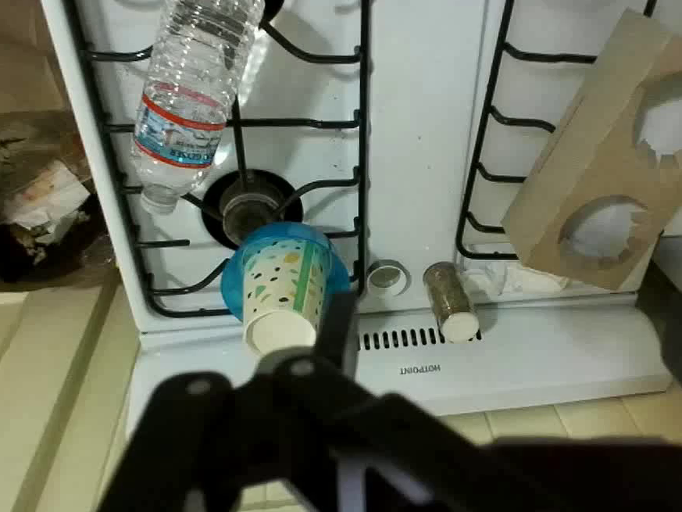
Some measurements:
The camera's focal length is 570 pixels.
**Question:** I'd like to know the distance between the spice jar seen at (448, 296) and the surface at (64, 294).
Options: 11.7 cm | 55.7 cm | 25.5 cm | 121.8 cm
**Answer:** 55.7 cm

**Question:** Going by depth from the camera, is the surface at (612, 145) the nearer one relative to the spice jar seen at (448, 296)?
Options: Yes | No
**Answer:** Yes

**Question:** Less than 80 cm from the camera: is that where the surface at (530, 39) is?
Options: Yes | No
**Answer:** Yes

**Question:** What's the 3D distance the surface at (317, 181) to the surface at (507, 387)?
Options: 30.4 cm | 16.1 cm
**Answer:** 30.4 cm

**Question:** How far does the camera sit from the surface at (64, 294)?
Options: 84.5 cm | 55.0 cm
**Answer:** 84.5 cm

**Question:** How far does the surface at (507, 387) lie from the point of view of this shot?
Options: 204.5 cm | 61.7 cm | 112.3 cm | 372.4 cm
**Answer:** 61.7 cm

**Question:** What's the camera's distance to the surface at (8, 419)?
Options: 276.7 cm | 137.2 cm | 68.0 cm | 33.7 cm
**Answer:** 68.0 cm

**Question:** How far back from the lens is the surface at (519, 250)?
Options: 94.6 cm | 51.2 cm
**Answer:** 51.2 cm

